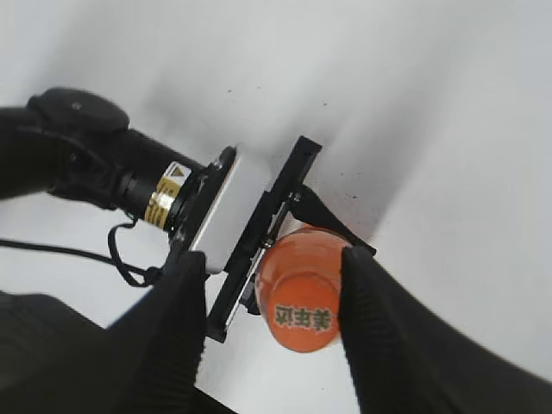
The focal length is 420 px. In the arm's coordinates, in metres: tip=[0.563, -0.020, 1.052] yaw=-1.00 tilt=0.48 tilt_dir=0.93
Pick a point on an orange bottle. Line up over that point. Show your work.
Orange bottle: at (297, 282)
Where the gripper would land: (296, 254)
Gap right in the picture ≈ 0.003 m
Gap up in the picture ≈ -0.008 m
Picture right, in the arm's axes = (cos(yaw), sin(yaw)) = (cos(-1.00), sin(-1.00)) = (0.540, -0.841)
Picture up, in the arm's axes = (-sin(yaw), cos(yaw)) = (0.841, 0.540)
Move = gap right * picture right + gap up * picture up = 0.003 * (0.540, -0.841) + (-0.008) * (0.841, 0.540) = (-0.005, -0.007) m
Goal = tip + move = (0.563, -0.020) + (-0.005, -0.007) = (0.558, -0.027) m
Length of the move = sqrt((-0.005)^2 + (-0.007)^2) = 0.009 m
Already lined up (within 0.02 m)? 0.009 < 0.02, so yes
